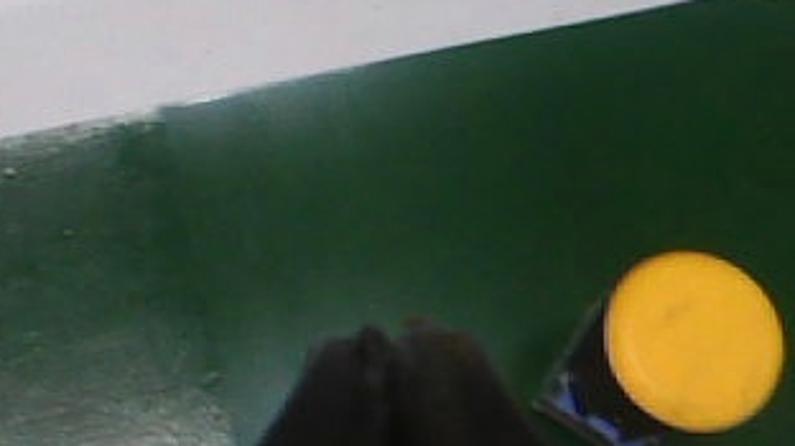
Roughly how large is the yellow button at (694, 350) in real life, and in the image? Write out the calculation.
Real size: about 4.0 cm
Edges: (694, 253), (694, 429)
Apparent size = 429 - 253 = 176 px
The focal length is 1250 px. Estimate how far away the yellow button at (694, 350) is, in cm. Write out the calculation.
Distance = focal length * real size / apparent size = 1250 * 4.0 / 176 = 28.4 cm
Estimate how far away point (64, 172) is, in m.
0.336
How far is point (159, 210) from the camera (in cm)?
33.5
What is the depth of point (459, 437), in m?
0.095
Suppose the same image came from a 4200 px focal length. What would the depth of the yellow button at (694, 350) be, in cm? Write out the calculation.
Distance = focal length * real size / apparent size = 4200 * 4.0 / 176 = 95.5 cm
